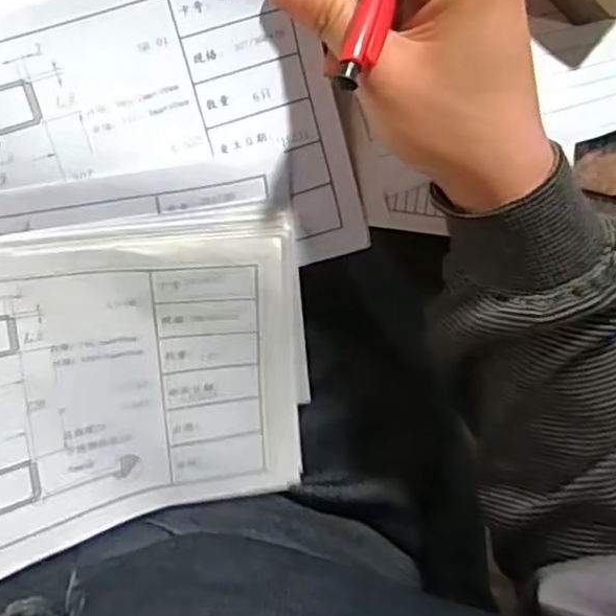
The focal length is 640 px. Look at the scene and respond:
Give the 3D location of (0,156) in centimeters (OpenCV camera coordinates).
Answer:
(-12.6, -6.1, 24.0)

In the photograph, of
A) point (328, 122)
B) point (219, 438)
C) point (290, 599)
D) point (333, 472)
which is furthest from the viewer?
point (333, 472)

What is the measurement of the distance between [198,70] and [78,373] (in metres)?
0.15

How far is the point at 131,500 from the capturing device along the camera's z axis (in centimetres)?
33.6

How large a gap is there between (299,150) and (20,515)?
0.21 meters

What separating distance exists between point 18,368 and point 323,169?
0.17 meters

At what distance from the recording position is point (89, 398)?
31.0 cm

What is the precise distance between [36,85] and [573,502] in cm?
26.9

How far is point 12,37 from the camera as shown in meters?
0.22

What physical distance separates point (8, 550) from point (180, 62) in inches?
9.20

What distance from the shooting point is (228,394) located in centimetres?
33.2

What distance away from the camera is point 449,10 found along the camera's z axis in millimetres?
216

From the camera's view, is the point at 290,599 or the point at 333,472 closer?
the point at 290,599

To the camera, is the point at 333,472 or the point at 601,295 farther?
the point at 333,472

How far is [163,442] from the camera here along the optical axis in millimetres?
333

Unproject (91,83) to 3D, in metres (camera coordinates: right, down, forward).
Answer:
(-0.088, -0.091, 0.238)

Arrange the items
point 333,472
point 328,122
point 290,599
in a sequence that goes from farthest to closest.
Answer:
point 333,472 → point 328,122 → point 290,599

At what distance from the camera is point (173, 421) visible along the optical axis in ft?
1.08

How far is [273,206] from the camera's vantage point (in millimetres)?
280

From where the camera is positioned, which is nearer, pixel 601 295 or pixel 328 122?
pixel 601 295

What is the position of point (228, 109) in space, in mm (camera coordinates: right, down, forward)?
(-34, -85, 260)

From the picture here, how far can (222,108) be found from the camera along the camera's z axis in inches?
10.20
